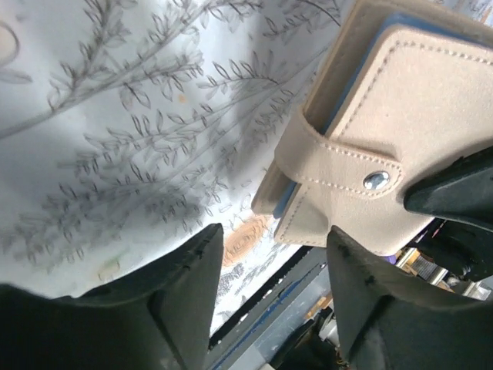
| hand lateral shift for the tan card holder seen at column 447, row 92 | Right 0.06 meters. |
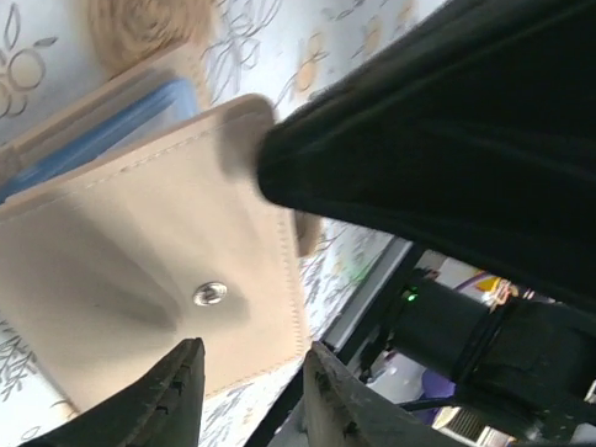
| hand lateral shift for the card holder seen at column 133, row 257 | Left 0.03 meters. |
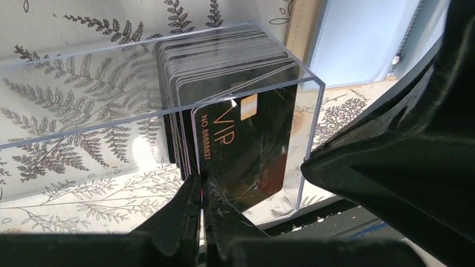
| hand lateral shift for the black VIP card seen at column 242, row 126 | Right 0.02 meters. |
